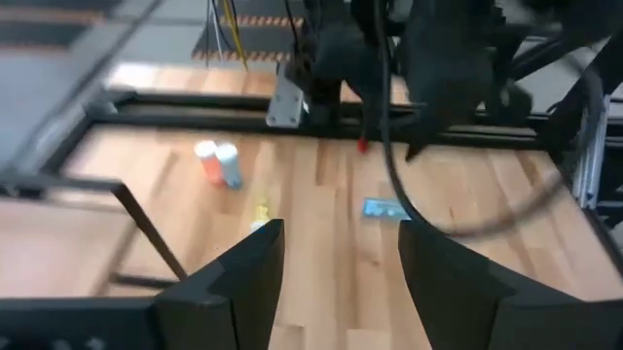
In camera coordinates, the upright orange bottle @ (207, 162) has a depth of 398 mm.
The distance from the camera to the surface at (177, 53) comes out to 2204 mm.
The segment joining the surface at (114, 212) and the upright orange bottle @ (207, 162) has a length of 175 mm.
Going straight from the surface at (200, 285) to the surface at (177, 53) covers 2504 mm.
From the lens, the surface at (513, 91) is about 260 mm away.
